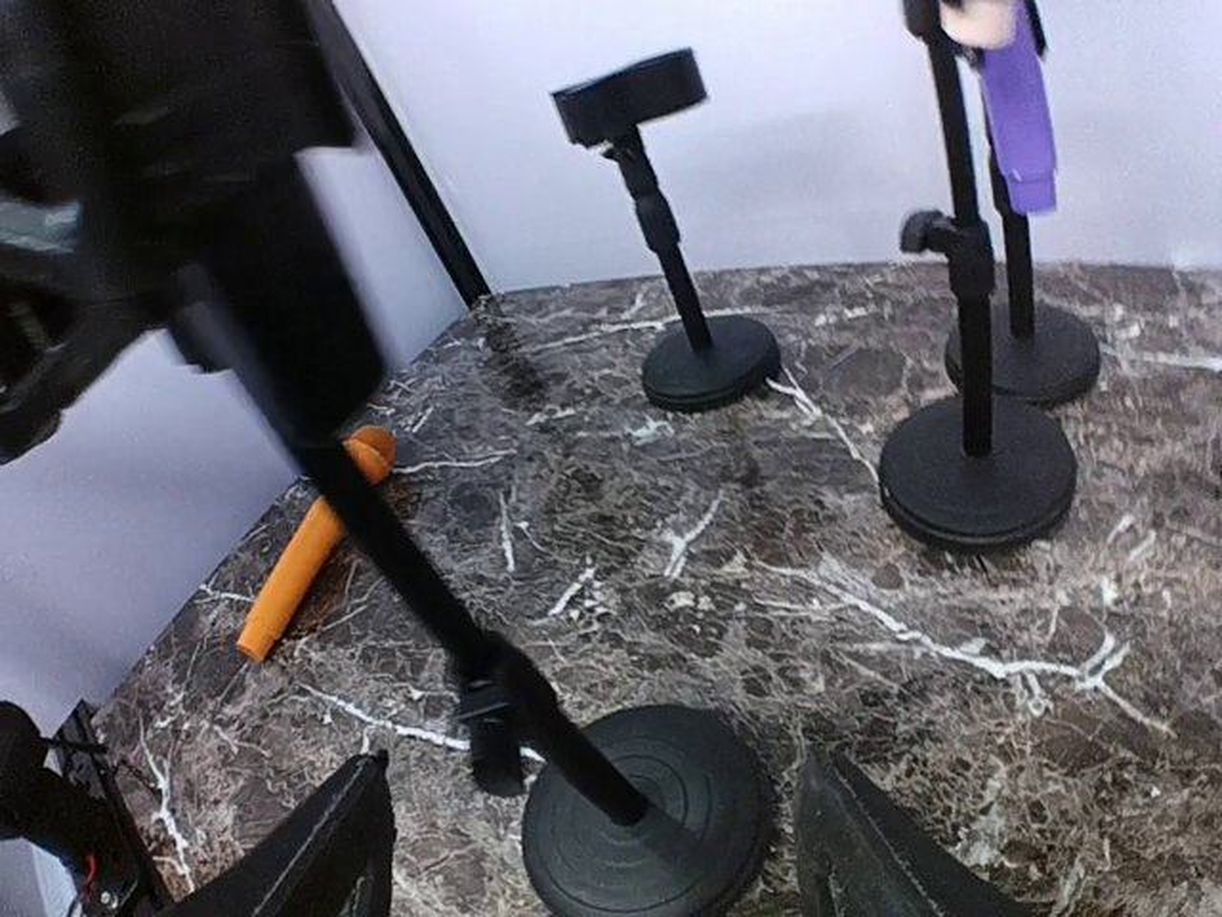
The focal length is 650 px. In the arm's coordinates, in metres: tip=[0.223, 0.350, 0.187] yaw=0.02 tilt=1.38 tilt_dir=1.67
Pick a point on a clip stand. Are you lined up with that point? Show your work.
Clip stand: pixel (711, 363)
Where the gripper would land, going straight down: below the image
Offset right in the image ≈ 0.031 m
Offset up in the image ≈ 0.377 m
Image right, in the arm's axes = (cos(yaw), sin(yaw)) = (cos(0.02), sin(0.02)) = (1.000, 0.020)
Image up, in the arm's axes = (-sin(yaw), cos(yaw)) = (-0.020, 1.000)
Move = offset right × image right + offset up × image up = 0.031 × (1.000, 0.020) + 0.377 × (-0.020, 1.000) = (0.023, 0.378) m
New position = tip + move = (0.223, 0.350) + (0.023, 0.378) = (0.246, 0.728) m
Length of the move = √(0.023² + 0.378²) = 0.379 m
Lined up (within 0.02 m)? 0.379 ≥ 0.02, so no
